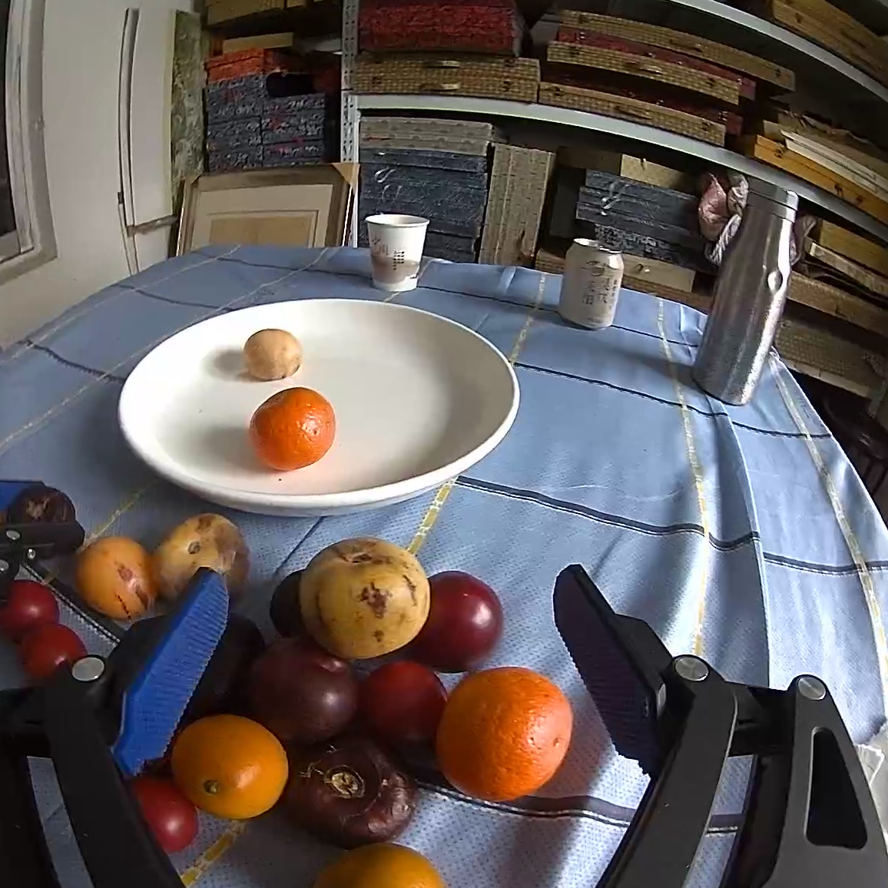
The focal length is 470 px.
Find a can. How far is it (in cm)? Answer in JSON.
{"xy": [591, 280], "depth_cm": 43.6}
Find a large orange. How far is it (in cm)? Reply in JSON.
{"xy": [506, 723], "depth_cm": 11.7}
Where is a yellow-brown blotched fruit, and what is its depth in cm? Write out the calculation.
Location: (366, 599)
Edges: (300, 603), (430, 592)
Apparent span = sqrt((430 - 300)**2 + (603 - 592)**2) = 130 px
Real span ~ 4.1 cm
Depth = focal length * real span / apparent span = 470 * 4.1 / 130 = 14.8 cm
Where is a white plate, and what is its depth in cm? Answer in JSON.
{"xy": [421, 395], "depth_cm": 33.0}
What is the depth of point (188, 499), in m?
0.246
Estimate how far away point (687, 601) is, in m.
0.188
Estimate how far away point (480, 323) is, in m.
0.459
